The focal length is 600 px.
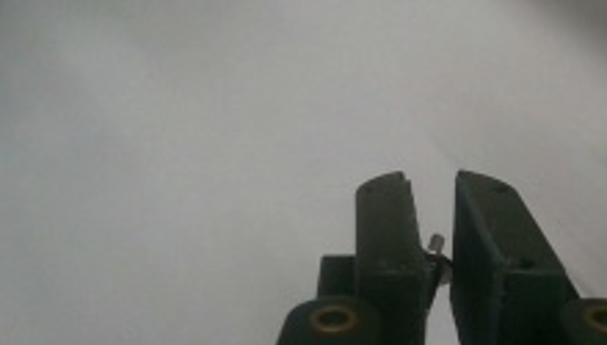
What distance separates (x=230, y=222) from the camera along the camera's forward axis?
19.5 cm

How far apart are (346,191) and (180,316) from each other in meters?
0.063

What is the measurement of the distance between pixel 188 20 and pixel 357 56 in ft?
0.228

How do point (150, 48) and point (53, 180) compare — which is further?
point (150, 48)

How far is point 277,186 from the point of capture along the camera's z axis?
0.199m

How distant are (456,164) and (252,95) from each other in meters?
0.077

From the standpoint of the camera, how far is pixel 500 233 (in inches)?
3.22

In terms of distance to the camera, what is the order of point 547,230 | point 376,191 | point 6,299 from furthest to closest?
point 6,299 > point 547,230 > point 376,191

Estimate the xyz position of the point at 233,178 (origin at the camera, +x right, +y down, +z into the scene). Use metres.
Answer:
(-0.023, 0.002, 0.203)

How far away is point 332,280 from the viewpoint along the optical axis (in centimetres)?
9.2

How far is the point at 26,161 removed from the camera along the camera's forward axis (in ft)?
0.726

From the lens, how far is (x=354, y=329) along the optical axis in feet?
0.230

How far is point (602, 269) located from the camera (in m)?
0.165

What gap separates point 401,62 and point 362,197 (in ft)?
0.405

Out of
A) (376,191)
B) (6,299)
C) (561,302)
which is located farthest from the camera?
(6,299)

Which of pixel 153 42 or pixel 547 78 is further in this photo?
pixel 153 42

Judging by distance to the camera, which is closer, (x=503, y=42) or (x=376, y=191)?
(x=376, y=191)

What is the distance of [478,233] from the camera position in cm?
8.5

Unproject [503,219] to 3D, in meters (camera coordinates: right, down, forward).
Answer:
(0.030, 0.007, 0.086)

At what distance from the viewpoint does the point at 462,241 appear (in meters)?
0.095

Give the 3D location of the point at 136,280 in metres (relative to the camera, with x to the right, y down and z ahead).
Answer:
(-0.051, 0.033, 0.191)

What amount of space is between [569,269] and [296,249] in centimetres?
8.2
